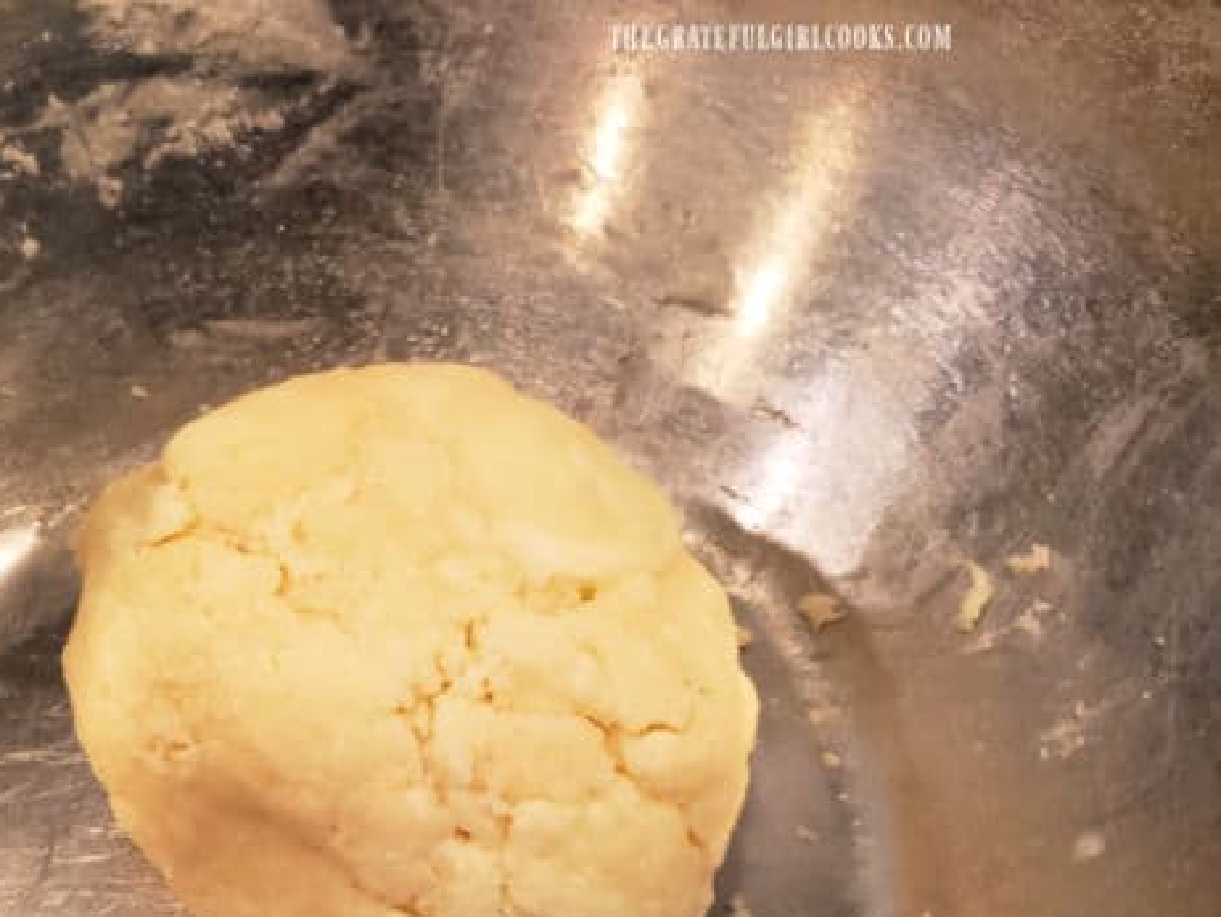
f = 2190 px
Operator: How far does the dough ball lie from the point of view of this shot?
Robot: about 36.0cm
